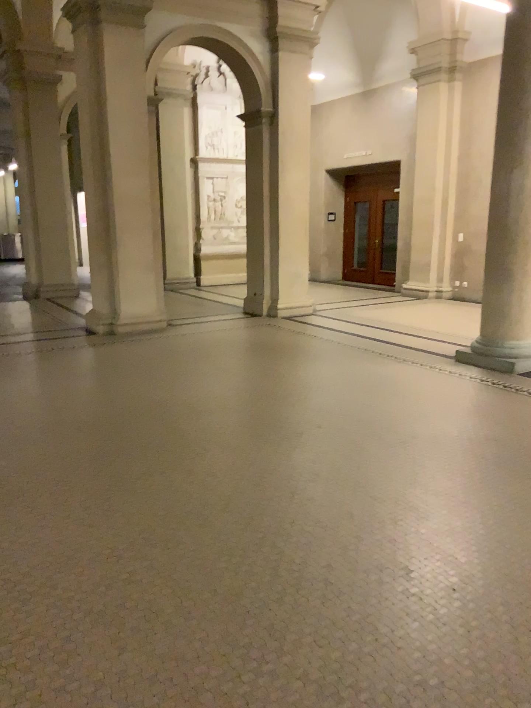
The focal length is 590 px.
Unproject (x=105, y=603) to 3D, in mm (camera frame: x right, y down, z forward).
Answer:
(-636, 1025, 2350)

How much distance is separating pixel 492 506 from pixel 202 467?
1.67 meters

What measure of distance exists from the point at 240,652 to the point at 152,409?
9.17 ft

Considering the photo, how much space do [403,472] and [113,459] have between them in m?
1.81

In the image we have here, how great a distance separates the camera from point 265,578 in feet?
8.23

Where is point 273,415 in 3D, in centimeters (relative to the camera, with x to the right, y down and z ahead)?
(7, 53, 456)

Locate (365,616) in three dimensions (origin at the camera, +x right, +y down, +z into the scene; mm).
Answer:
(387, 1039, 2260)

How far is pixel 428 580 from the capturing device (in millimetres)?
2479

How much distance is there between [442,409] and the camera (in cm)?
467

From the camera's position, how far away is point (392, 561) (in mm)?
2623

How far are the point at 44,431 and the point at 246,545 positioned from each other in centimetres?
213

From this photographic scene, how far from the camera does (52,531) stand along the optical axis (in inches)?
114

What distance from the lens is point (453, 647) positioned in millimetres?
2098

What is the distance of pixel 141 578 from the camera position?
2514 millimetres

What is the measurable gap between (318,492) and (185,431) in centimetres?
129

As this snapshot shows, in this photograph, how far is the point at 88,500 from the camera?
3.20 metres

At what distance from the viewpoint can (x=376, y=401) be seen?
4883 millimetres

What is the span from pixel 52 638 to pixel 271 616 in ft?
2.65
